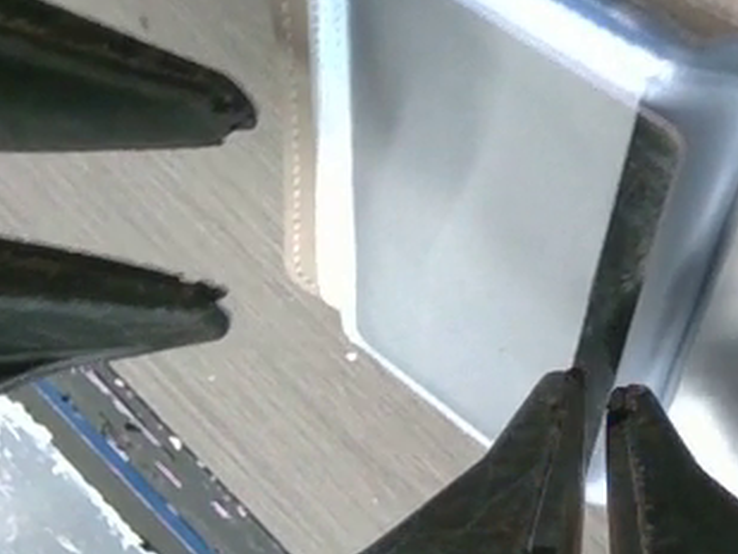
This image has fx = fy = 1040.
**For the thin black credit card @ column 641, row 239 and the point at column 156, row 383, whose distance to the camera is larger?**
the point at column 156, row 383

**Now determine: the point at column 531, row 526 or the point at column 297, row 297, which is farther from the camera?**
the point at column 297, row 297

**Give the depth of the point at column 529, row 204 relative to the camera. No need to be exact. Write numbers in words.**
fourteen centimetres

**Is the point at column 390, row 91 less than 20 centimetres away from where the picture was taken? Return a boolean.**
true

**Distance from camera to the point at column 572, row 292: does it exceed 30 centimetres? Return a boolean.**
false

**What is the distance between the camera and the point at column 161, row 197? No need to be exact. Write numbers in words.**
twenty-six centimetres

